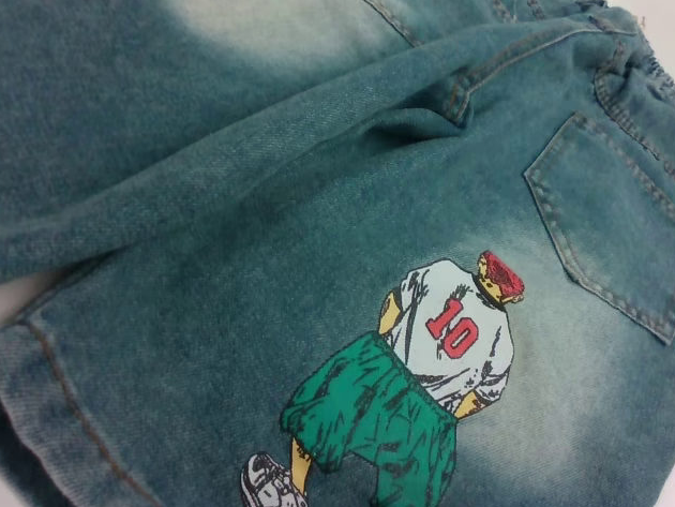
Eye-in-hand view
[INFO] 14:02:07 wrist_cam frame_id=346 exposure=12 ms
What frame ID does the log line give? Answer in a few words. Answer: Frame ID 346
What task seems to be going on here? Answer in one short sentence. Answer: A piece of clothing seems to be being handled, perhaps to fold or flatten it.
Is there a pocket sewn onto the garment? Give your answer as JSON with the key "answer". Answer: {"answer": "yes"}
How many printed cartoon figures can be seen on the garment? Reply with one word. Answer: One
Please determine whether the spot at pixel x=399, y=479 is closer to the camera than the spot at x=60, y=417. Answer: No
